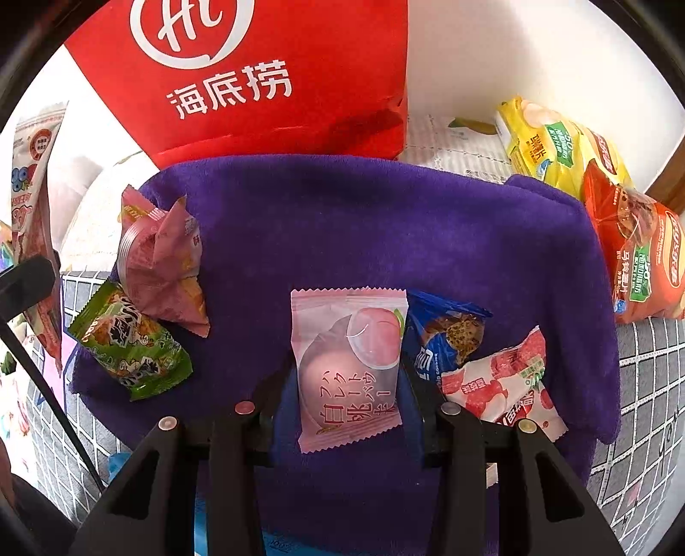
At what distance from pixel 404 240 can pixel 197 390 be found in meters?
0.159

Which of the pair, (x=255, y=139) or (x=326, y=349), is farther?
(x=255, y=139)

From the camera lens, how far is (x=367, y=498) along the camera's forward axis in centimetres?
10.8

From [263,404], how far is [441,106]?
29.8cm

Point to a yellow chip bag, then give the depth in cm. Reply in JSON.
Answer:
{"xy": [548, 146], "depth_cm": 13.2}

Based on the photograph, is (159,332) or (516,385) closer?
(516,385)

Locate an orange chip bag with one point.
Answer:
(638, 265)

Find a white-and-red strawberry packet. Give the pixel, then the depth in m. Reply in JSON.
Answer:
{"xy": [501, 385], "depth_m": 0.103}

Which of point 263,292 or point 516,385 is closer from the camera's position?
point 516,385

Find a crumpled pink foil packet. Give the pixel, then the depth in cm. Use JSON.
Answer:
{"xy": [161, 261], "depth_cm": 11.5}

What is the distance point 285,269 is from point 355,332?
0.074 meters

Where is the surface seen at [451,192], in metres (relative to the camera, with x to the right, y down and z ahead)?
(0.062, -0.060, 0.142)

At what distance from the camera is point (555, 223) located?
0.123 meters

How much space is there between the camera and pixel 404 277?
0.148m

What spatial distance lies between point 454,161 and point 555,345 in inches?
6.47

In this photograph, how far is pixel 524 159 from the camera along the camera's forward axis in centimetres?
15.7

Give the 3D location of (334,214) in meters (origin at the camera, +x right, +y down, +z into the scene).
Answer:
(-0.008, -0.049, 0.164)

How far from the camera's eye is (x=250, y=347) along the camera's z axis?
0.472 feet

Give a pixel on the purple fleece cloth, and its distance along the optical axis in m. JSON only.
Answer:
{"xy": [385, 223], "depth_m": 0.158}

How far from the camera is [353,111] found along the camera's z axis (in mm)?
132

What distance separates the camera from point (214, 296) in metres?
0.157

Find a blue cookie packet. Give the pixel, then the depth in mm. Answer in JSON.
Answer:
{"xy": [445, 334], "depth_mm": 123}

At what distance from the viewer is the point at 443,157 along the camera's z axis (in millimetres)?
195
